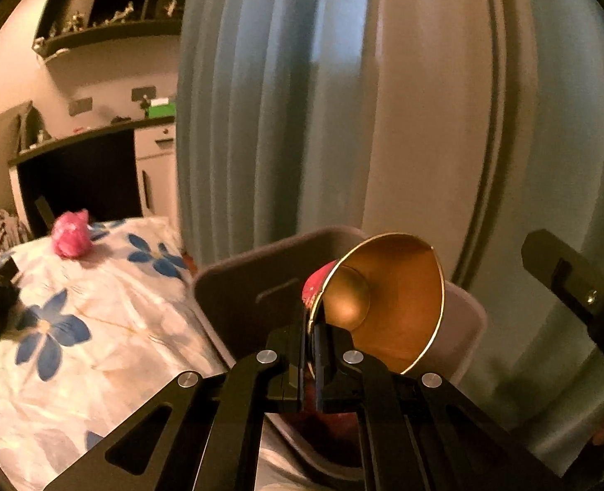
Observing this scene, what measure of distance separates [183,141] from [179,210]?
0.374 metres

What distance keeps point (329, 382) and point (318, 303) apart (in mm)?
35

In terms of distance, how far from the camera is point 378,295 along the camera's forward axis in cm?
14.7

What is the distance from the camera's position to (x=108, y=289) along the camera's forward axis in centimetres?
19.3

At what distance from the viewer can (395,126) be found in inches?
12.29

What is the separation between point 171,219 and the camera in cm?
119.0

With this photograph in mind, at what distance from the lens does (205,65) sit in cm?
63.0

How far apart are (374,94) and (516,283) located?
0.381 meters

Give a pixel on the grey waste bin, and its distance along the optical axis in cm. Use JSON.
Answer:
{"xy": [245, 281], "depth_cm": 26.2}

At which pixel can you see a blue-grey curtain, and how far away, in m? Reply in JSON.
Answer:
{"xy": [271, 127], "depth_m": 0.495}

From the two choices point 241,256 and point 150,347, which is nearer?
point 150,347

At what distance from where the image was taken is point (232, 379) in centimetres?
6.7

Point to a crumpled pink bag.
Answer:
(70, 233)

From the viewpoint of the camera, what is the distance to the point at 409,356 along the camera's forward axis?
0.382ft

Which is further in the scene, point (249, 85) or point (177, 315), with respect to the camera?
point (249, 85)

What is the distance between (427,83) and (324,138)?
241 mm

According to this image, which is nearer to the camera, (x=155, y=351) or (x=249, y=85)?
(x=155, y=351)

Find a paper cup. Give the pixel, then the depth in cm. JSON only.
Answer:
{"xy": [389, 302], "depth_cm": 14.1}

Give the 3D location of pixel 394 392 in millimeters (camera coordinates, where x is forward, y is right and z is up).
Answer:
(59, 26, -42)

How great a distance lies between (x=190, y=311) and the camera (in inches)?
8.97

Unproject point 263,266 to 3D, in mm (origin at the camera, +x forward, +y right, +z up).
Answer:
(272, -42, -23)
